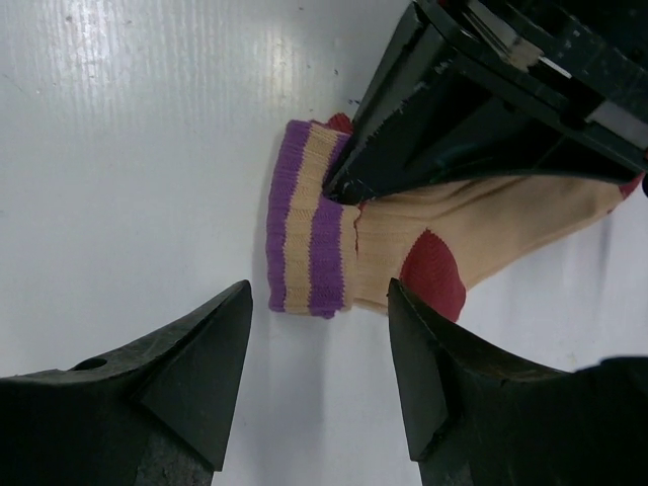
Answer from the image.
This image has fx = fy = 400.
Estimate the true distance between the surface at 382,353 and the surface at 197,136. Use centimeters. A rough figure will do. 15 centimetres
Looking at this photo, what's the depth of the surface at 260,19? Use centimeters. A rough figure will do. 17 centimetres
Who's closer to the camera, the surface at 382,353 or the surface at 390,294? The surface at 390,294
I need to know: is the surface at 430,369 nearer the camera than the surface at 405,340 is? (Y/N) Y
Is the separation between the surface at 197,136 and the camera under 39 centimetres? (Y/N) Y
